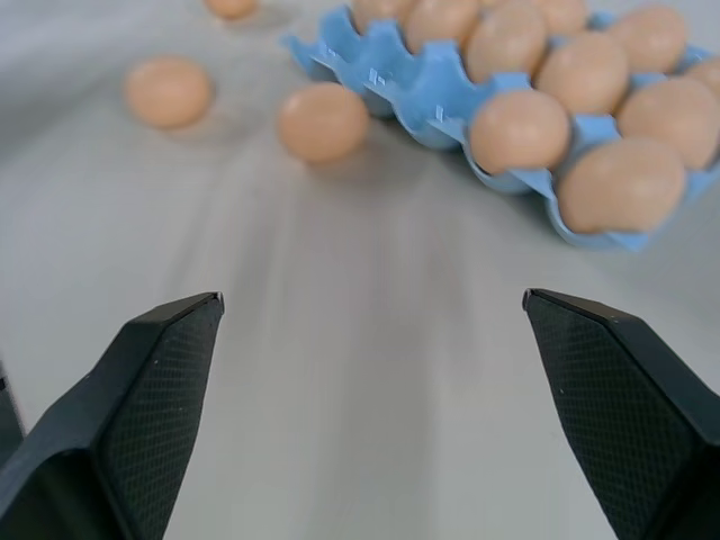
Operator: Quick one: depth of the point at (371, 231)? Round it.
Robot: Close to 9 in.
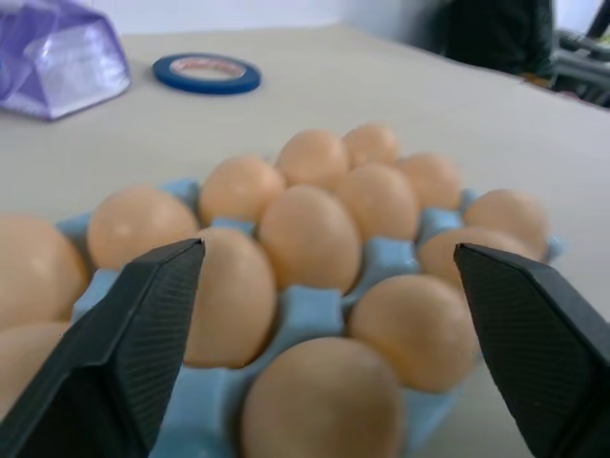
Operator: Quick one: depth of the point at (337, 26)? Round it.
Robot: Close to 31 in.
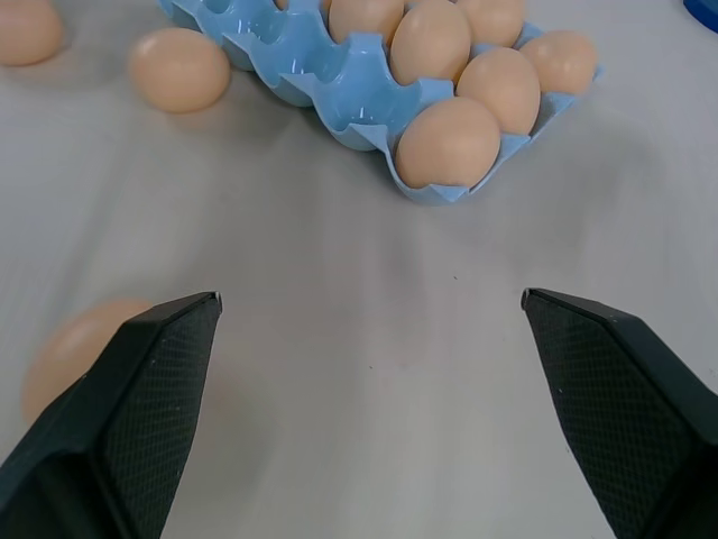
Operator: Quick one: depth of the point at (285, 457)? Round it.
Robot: Close to 6 in.
